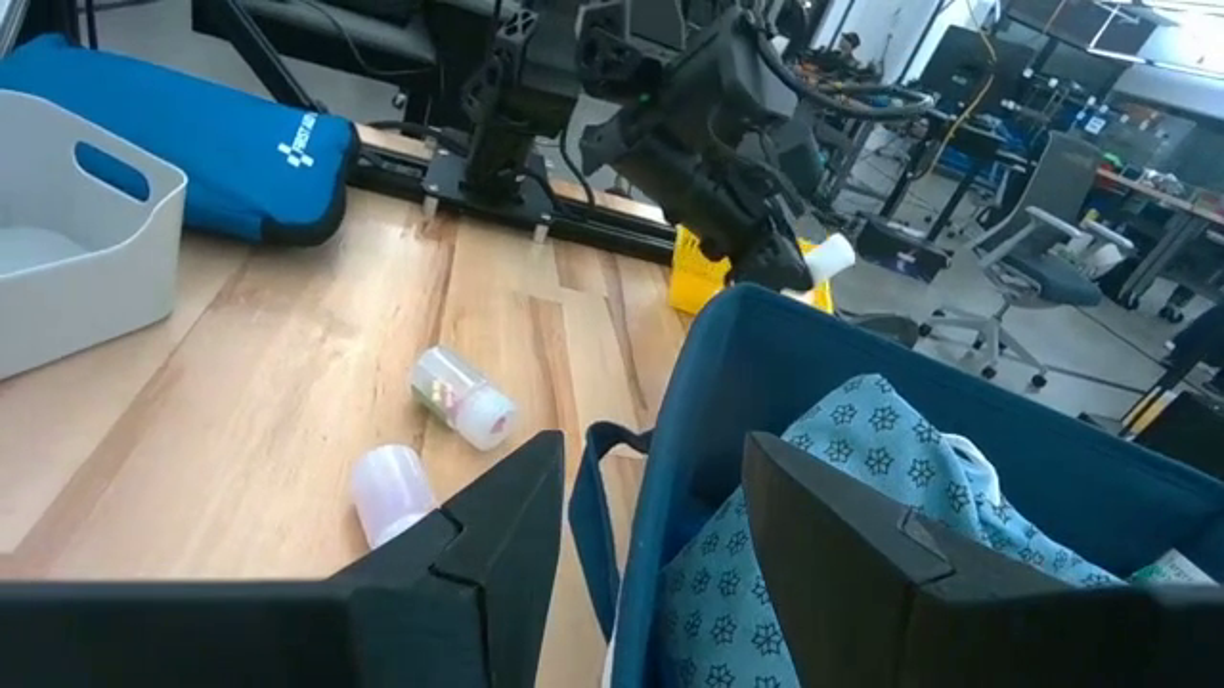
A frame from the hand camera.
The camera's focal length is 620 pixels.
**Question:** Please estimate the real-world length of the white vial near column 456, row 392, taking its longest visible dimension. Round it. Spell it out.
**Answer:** Seven centimetres

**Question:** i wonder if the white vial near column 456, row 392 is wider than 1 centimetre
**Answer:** Yes

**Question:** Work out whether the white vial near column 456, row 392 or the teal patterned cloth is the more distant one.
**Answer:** The white vial

